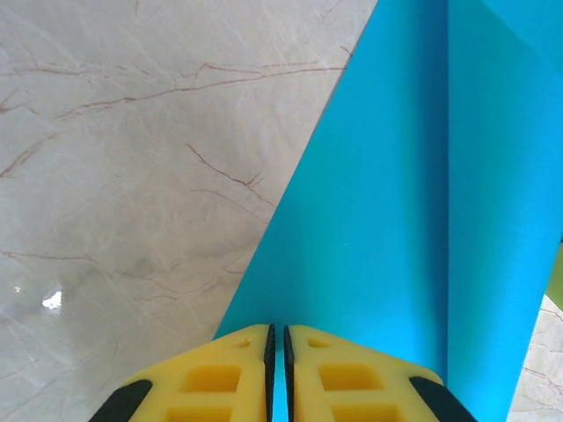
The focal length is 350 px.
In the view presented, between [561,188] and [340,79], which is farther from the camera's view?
[561,188]

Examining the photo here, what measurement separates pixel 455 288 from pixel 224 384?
0.245 feet

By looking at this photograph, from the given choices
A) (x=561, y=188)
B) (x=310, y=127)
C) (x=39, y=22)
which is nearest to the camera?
(x=39, y=22)

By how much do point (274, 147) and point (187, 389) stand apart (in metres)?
0.054

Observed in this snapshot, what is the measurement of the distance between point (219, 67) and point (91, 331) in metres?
0.067

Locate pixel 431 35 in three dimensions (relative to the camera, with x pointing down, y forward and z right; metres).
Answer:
(-0.043, 0.083, 0.038)

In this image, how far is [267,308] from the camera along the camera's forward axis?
9.0 cm

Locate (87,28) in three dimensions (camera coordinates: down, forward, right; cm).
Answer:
(-3.5, 6.5, -3.6)

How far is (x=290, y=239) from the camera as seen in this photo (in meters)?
0.087

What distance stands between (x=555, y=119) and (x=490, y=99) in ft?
0.080

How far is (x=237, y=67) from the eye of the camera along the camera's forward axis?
7.4cm

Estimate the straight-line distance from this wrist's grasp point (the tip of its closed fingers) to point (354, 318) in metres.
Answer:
0.022

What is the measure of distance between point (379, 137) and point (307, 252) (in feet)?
0.112

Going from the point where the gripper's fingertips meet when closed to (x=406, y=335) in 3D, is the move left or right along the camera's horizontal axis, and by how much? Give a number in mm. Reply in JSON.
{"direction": "right", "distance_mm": 39}

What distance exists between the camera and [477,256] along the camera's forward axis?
4.09 inches

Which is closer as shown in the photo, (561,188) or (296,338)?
(296,338)

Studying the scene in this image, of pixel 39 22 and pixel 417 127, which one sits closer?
pixel 39 22

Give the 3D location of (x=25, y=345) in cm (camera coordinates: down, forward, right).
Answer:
(3.0, 7.6, -5.6)

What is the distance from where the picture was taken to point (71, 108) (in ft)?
0.221

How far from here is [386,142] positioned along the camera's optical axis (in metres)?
0.086

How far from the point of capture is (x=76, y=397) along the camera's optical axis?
0.272 feet

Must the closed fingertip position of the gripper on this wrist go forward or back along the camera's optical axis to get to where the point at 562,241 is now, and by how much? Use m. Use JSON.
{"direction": "forward", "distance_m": 0.019}

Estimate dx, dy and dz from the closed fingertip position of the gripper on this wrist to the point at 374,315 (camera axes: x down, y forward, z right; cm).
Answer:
(-0.6, 0.6, 2.7)

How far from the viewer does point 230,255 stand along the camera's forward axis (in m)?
0.085

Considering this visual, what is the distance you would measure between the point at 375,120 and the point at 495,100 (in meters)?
0.037

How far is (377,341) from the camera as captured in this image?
102mm

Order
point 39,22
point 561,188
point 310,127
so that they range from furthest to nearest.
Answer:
point 561,188, point 310,127, point 39,22
